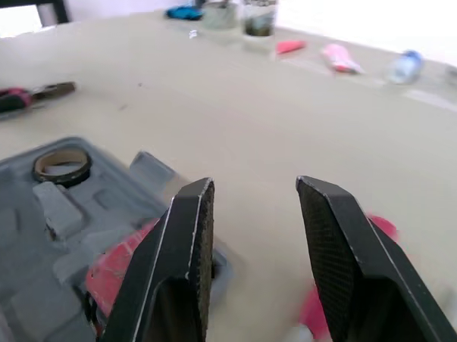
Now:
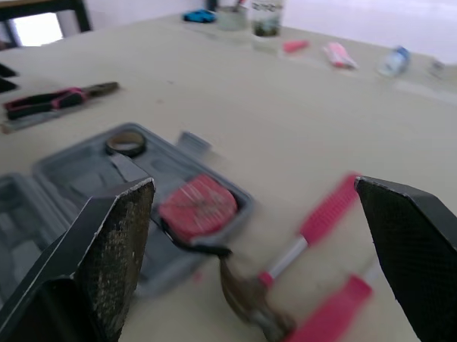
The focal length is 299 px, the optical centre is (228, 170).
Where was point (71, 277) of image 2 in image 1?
on the gripper
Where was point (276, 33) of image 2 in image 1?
[269, 32]
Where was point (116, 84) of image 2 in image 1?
[72, 84]
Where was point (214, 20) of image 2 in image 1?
[200, 16]
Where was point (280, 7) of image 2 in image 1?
[274, 1]
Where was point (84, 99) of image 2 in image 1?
[26, 103]
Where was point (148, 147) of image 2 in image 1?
[92, 171]
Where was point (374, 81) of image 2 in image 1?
[383, 89]
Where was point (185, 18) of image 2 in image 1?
[168, 14]
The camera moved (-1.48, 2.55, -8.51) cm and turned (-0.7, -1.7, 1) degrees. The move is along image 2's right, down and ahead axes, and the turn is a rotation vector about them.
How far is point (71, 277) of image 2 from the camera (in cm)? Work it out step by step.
Same point in image 1: it moves with the camera, so can't triangulate
Depth by eye ≈ 5.4 cm
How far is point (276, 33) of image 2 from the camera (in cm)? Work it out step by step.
Same point in image 1: (269, 32)
Lens distortion: small
Corrected for the turn = (269, 32) rotated by (0.7, 1.7, -1) degrees = (276, 26)
Parallax in y = 26 − 33 = -7 px, too small to triangulate
Depth by eye ≈ 66.4 cm
